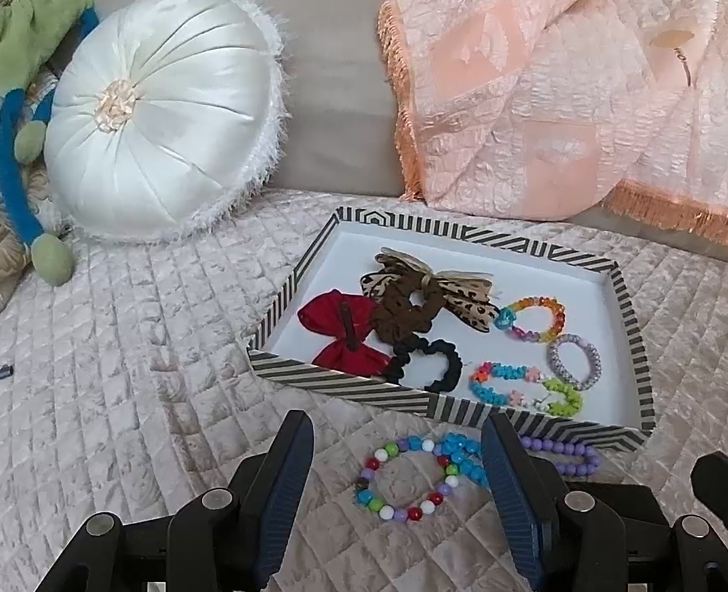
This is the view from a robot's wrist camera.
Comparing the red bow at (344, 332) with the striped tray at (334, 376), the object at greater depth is the red bow.
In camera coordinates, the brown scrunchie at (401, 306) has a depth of 361mm.
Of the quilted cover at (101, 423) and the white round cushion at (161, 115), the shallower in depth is the quilted cover.
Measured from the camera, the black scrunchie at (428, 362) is 344mm away.
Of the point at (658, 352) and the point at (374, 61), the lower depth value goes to the point at (658, 352).
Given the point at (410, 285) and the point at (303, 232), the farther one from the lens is the point at (303, 232).
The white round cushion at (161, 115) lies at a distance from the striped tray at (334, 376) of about 383mm.
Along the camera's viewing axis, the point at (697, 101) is 381mm out.
